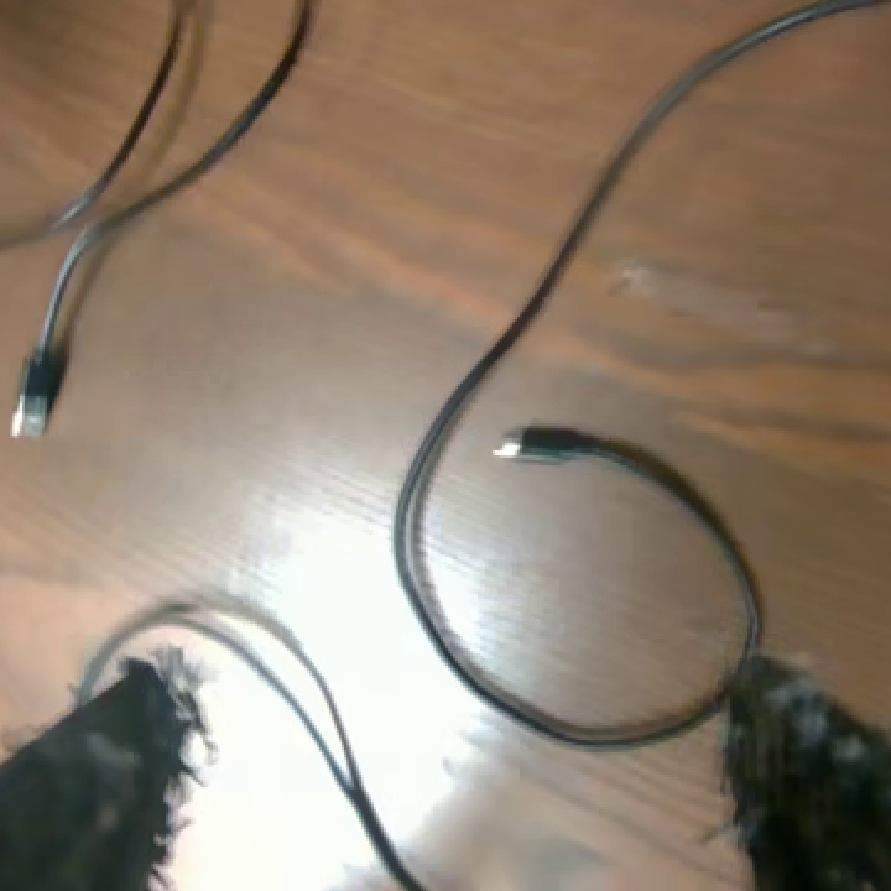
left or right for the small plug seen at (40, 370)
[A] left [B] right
A

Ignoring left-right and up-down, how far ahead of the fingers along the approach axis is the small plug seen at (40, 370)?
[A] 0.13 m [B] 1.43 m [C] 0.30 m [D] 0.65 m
C

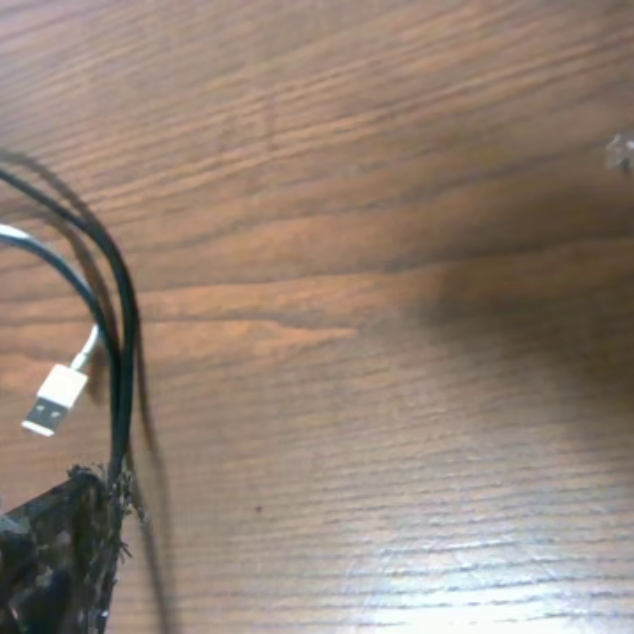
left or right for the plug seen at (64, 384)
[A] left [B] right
A

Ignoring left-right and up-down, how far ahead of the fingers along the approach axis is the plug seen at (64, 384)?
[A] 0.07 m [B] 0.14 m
B

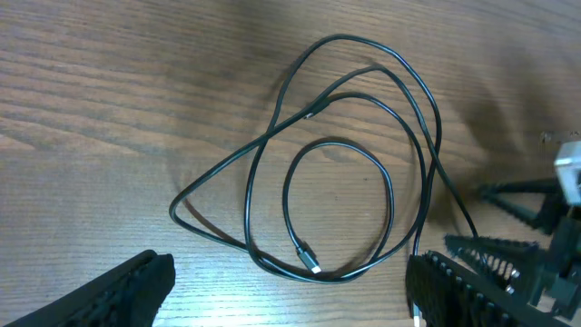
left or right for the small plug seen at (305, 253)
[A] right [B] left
A

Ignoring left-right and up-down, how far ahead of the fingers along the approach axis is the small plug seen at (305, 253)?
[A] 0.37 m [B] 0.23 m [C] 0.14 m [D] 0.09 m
C

